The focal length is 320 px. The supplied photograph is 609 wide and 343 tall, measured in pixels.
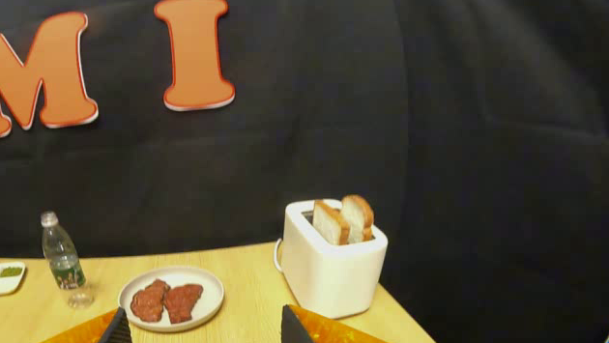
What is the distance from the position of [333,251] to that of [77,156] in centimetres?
59.2

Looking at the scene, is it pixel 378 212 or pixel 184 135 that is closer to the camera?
pixel 184 135

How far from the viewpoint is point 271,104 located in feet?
2.259

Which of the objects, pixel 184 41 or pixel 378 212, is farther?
pixel 378 212

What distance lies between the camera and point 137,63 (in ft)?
1.826

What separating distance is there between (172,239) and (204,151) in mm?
265

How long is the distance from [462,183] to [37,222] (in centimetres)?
105.3

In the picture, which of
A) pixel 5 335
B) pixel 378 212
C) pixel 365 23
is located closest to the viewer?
pixel 5 335

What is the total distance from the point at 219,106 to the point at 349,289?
1.623 feet

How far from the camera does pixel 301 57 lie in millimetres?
682

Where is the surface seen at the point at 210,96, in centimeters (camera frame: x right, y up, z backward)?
(-19.9, 19.0, -63.6)

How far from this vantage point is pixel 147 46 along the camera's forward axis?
554mm

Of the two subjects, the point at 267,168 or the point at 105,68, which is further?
the point at 267,168

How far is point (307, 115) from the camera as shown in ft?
2.379

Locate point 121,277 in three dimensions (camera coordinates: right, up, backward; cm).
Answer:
(-38.9, -27.6, -55.7)

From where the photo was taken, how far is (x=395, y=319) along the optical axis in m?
0.480

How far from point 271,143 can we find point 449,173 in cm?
44.0

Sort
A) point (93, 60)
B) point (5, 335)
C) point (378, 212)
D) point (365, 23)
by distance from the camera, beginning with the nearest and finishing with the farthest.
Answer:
point (5, 335) < point (93, 60) < point (365, 23) < point (378, 212)

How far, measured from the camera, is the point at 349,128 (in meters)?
0.770

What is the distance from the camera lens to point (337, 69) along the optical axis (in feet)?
2.360

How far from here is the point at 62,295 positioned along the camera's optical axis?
405 millimetres

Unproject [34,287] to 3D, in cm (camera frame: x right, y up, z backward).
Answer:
(-57.8, -31.2, -44.5)

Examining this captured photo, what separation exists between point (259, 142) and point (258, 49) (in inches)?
9.58
